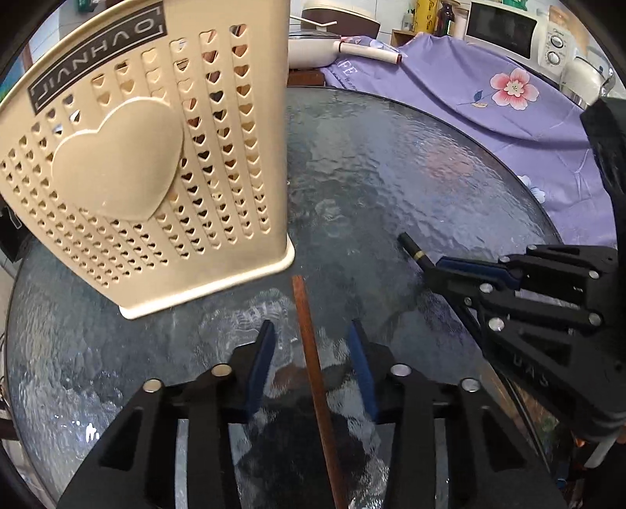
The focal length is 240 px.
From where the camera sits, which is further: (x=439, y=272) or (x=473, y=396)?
(x=439, y=272)

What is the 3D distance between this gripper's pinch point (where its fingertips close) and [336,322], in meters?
0.01

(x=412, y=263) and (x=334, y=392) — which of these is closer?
(x=334, y=392)

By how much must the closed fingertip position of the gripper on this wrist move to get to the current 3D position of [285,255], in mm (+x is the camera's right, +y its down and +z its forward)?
(-18, -40, 23)

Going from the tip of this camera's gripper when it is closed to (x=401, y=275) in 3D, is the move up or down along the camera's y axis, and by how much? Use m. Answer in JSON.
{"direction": "up", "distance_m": 0.027}

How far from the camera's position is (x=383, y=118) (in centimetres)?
31.0

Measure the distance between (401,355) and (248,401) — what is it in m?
0.09

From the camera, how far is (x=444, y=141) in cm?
28.1

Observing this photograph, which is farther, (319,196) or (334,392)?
(319,196)

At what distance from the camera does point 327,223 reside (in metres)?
0.18

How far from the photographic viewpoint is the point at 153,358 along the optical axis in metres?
0.12

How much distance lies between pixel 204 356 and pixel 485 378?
0.565 feet

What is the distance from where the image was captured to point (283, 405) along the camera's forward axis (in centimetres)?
10.7

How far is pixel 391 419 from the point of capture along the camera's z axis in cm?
6.1

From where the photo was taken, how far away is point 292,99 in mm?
355

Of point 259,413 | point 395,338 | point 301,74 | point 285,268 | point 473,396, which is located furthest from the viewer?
point 301,74

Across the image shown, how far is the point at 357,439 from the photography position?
9.6 cm

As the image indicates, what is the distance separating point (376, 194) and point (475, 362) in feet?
0.51

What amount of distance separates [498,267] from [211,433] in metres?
0.15

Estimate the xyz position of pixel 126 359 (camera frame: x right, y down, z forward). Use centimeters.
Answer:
(-12.2, 6.3, 11.2)

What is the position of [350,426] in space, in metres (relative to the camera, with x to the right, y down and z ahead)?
(0.019, 0.083, 0.100)

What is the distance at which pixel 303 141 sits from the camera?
25.3cm

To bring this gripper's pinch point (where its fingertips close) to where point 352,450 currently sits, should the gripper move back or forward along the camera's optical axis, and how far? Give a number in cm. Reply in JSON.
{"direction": "back", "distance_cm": 3.8}

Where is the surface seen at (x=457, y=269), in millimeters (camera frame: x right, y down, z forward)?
(91, 4, 132)

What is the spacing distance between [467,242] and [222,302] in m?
0.19

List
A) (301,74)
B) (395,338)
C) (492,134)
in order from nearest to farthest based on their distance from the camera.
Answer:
(395,338), (492,134), (301,74)
